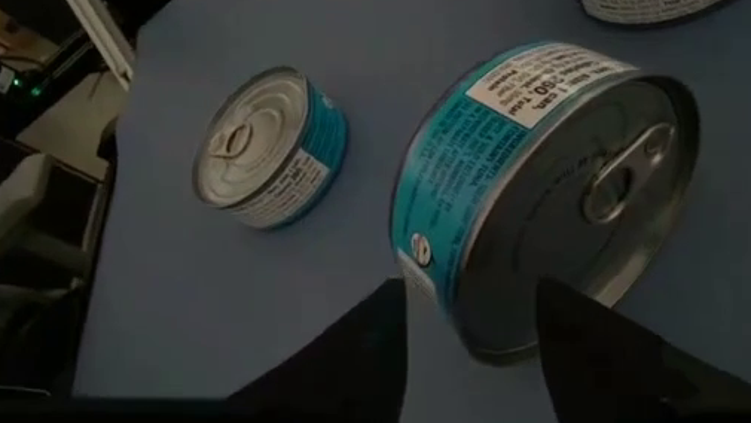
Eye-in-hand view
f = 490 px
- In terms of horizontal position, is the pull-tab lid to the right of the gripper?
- Yes.
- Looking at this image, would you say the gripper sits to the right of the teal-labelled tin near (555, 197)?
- No.
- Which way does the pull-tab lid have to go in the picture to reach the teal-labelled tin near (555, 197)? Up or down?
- Up.
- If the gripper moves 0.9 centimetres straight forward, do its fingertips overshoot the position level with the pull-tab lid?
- No.
